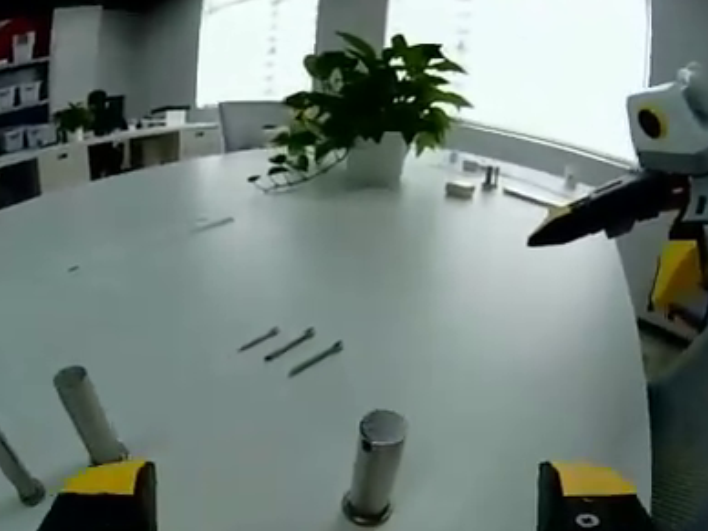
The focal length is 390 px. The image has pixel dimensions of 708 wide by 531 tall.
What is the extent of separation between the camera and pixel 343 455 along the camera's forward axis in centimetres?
20.0

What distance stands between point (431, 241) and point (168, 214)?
41.7 centimetres

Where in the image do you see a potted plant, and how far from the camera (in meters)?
[373, 110], 0.780 meters

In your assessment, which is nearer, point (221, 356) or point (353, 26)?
point (221, 356)

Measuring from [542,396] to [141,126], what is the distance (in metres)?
3.775

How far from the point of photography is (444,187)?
3.124 feet

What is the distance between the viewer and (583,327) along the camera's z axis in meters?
0.357

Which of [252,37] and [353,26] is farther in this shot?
[252,37]

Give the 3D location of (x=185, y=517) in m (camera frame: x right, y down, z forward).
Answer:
(-0.083, 0.123, 0.147)

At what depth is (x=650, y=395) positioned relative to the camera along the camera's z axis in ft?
0.857

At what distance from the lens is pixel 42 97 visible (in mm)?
3303

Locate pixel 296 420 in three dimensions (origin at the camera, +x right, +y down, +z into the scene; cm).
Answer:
(-3.5, 9.4, 22.1)

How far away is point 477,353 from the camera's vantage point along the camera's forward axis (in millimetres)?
304

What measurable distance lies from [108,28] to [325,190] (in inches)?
218.90

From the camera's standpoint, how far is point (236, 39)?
3254 millimetres

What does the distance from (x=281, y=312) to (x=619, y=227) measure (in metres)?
0.301

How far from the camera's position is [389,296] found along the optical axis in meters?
0.382

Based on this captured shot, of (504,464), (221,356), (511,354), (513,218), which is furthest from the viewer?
(513,218)
